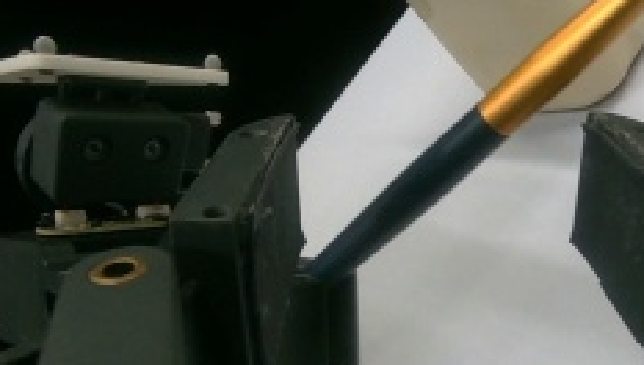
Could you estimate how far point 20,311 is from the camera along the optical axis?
17.9 centimetres

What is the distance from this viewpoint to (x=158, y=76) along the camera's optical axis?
0.707 feet

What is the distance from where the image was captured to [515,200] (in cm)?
27.6

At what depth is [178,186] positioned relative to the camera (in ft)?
0.728

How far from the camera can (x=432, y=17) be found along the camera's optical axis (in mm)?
286

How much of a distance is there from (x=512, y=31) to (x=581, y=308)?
12.3cm

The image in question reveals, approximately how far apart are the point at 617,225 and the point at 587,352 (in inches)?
5.03

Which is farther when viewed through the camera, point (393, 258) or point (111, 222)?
point (393, 258)

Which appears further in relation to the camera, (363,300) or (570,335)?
(363,300)

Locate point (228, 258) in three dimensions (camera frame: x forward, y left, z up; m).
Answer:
(0.072, 0.011, -0.009)

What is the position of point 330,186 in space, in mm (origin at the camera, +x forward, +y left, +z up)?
(431, -7, -3)

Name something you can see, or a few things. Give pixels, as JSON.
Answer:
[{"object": "pen", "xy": [532, 76]}]

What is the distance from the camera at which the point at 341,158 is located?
448 mm

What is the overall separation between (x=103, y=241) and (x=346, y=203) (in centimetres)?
22.0

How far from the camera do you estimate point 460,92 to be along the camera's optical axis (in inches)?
15.13

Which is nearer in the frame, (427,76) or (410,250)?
(410,250)

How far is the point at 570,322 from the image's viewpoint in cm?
21.1

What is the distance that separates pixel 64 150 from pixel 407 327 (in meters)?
0.161
